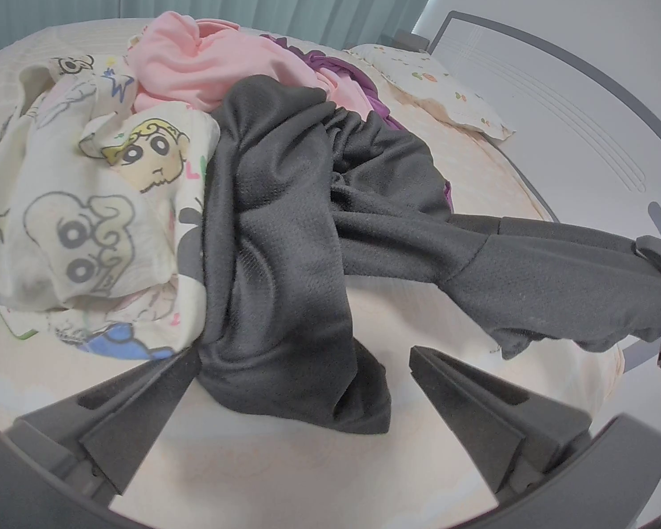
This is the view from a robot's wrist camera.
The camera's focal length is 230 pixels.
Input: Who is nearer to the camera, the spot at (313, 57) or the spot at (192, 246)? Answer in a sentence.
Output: From the camera's viewpoint, the closer of the spot at (313, 57) and the spot at (192, 246) is the spot at (192, 246).
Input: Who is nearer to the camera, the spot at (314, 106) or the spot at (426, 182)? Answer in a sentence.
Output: From the camera's viewpoint, the closer of the spot at (314, 106) and the spot at (426, 182) is the spot at (314, 106).
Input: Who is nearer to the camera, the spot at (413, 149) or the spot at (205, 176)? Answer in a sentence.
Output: From the camera's viewpoint, the closer of the spot at (413, 149) and the spot at (205, 176) is the spot at (205, 176).
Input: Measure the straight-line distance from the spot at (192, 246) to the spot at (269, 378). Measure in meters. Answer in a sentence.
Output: In the real scene, the spot at (192, 246) and the spot at (269, 378) are separated by 0.061m, point to point.
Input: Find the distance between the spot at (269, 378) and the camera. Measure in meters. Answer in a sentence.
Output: By my estimate, the spot at (269, 378) is 0.088m from the camera.
